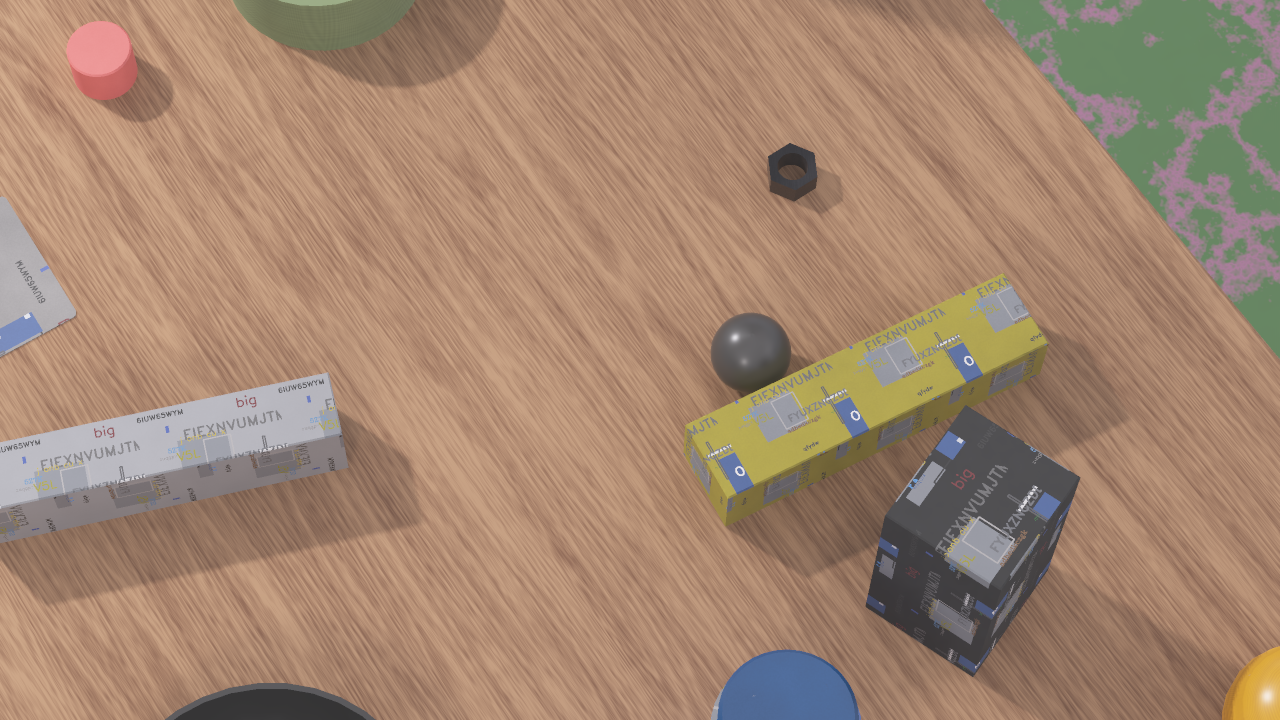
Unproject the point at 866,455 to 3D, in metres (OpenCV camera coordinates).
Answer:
(0.119, 0.050, 1.676)

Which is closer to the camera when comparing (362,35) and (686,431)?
(686,431)

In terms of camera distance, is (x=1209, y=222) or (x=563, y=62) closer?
(x=563, y=62)

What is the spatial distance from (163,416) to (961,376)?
16.31 inches

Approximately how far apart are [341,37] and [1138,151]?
0.99 m

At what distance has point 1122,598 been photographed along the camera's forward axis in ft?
5.41

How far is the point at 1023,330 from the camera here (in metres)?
1.67

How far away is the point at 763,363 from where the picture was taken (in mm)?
1663

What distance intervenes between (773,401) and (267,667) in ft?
0.97

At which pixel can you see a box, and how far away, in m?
[969, 540], 1.526 m

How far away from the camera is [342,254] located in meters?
1.73

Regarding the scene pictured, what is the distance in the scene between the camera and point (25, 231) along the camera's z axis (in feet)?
5.68

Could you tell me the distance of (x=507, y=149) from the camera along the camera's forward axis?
5.764ft

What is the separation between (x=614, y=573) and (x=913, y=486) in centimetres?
19.2

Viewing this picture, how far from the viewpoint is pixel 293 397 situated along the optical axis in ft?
5.39

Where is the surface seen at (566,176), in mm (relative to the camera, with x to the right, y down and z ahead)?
(-40, -101, 1750)

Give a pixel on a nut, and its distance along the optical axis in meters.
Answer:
(792, 158), 1.748 meters

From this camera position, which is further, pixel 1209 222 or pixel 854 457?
pixel 1209 222

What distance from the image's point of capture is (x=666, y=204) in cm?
174.3
